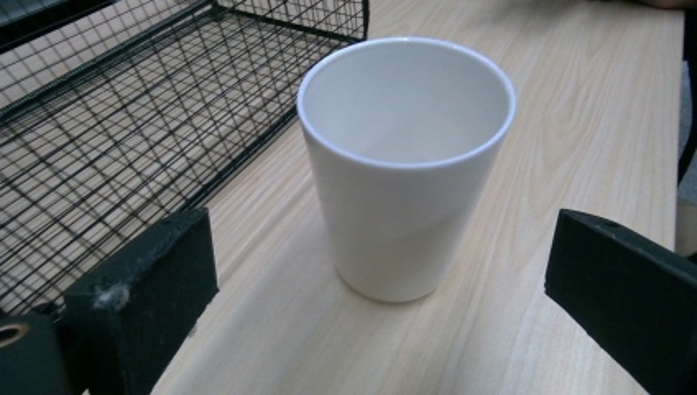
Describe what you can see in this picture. A plain white cup stands on a light wooden table between my dark gripper fingers, with a black wire mesh basket beside it.
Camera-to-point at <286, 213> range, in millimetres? 217
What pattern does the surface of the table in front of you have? It has a light wood-grain pattern.
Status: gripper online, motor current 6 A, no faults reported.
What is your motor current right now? 6 A
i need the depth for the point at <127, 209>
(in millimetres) 224
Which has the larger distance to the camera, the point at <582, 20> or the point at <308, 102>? point at <582, 20>
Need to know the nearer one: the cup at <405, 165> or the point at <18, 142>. cup at <405, 165>
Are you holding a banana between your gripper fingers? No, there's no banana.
